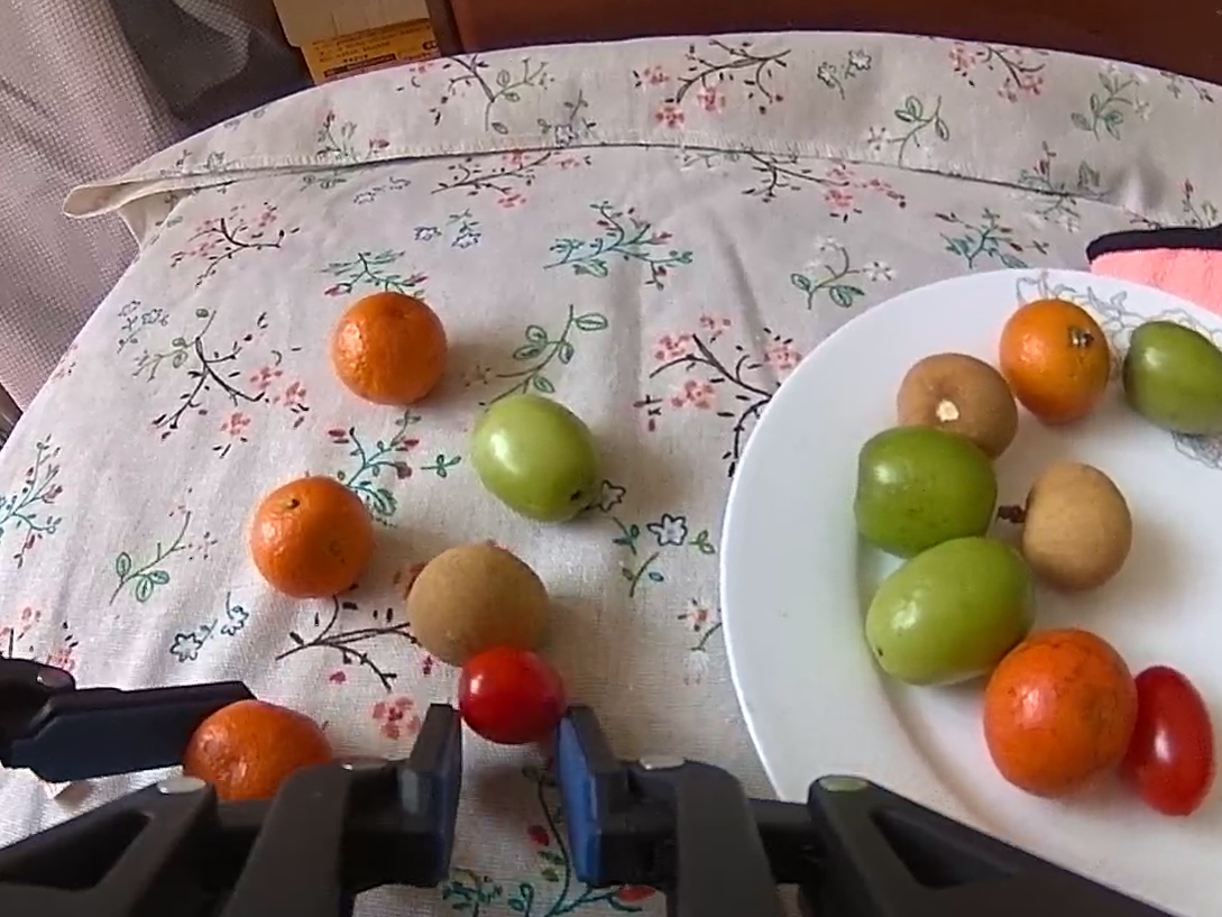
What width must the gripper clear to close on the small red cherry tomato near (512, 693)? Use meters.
0.018 m
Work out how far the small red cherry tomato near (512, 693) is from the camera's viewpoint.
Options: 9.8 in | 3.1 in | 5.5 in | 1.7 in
5.5 in
